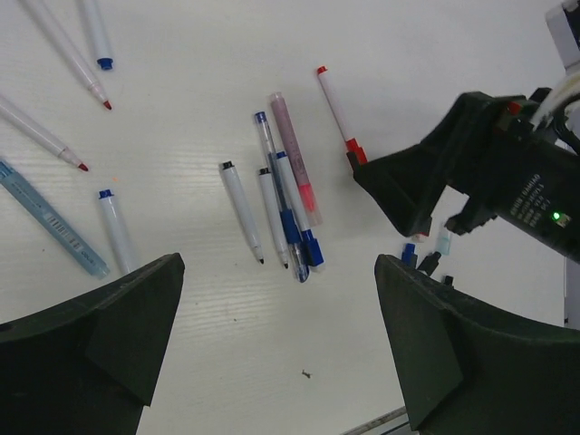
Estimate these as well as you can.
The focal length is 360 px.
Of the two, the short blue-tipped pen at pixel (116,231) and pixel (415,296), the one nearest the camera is pixel (415,296).
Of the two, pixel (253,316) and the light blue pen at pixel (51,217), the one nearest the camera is the light blue pen at pixel (51,217).
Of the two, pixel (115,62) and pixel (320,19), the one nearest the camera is pixel (115,62).
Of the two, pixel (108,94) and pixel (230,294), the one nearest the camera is pixel (108,94).
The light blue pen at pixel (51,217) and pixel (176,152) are 4in apart.
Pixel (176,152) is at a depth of 10in.
